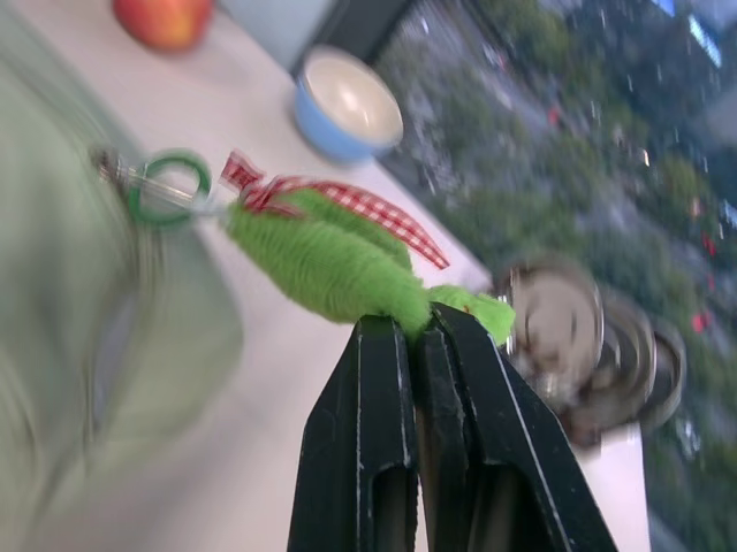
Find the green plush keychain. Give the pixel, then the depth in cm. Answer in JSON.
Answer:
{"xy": [335, 266], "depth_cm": 10.0}

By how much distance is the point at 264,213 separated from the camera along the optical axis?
0.387ft

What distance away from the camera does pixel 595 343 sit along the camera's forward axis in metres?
0.42

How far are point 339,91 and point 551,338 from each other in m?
0.35

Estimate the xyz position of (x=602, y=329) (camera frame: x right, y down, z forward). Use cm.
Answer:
(22.4, 5.2, 41.9)

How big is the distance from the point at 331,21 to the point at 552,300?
474 mm

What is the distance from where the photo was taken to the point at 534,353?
0.43 meters

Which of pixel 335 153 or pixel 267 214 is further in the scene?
pixel 335 153

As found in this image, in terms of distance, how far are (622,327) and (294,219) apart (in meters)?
0.42

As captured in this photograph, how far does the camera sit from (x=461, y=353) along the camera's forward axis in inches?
2.85

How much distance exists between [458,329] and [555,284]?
39.6cm

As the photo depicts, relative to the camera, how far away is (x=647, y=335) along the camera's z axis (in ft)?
1.42

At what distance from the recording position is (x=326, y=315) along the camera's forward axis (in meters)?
0.11

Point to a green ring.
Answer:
(168,189)

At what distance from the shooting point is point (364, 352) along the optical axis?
7.4 cm

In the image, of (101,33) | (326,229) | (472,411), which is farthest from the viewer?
(101,33)

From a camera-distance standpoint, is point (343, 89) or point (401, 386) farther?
point (343, 89)

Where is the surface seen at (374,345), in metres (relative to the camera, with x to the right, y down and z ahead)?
(0.002, 0.012, 0.076)

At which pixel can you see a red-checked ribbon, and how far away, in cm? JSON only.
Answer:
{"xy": [344, 205], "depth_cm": 12.6}

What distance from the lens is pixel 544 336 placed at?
429 mm
